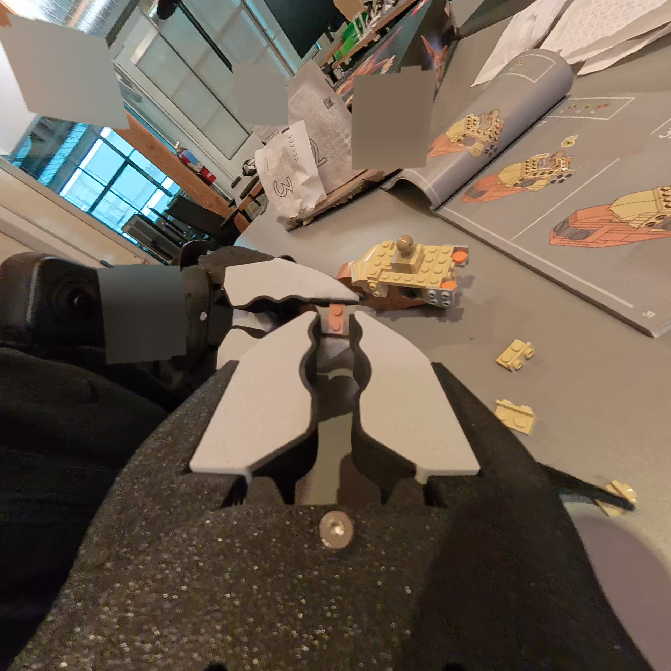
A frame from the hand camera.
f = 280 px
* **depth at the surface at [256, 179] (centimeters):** 177
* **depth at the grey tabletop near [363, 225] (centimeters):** 35
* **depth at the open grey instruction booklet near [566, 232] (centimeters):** 17
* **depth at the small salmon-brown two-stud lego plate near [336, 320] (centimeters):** 13
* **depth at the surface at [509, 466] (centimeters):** 6
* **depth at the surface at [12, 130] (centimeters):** 288
